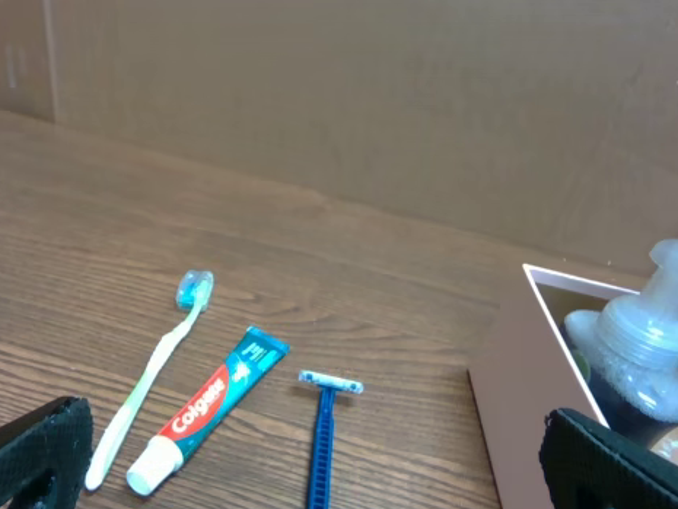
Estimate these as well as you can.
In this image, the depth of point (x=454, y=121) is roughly 0.560 m.
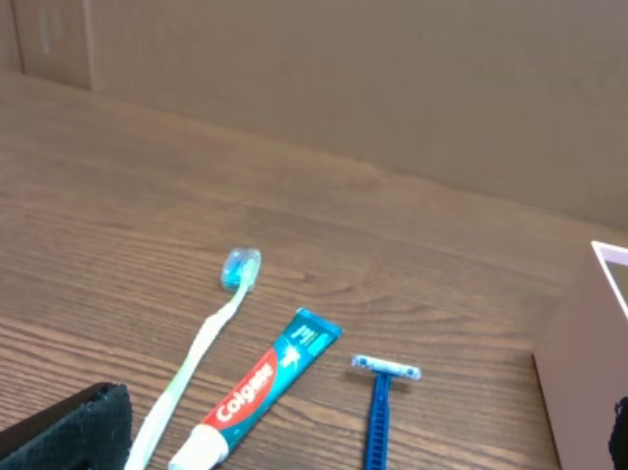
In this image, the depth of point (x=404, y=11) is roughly 0.522 m.
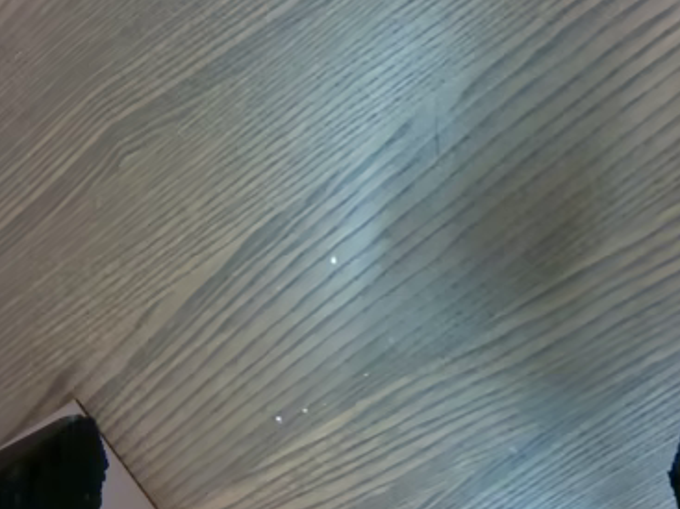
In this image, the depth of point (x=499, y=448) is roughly 0.355 m.
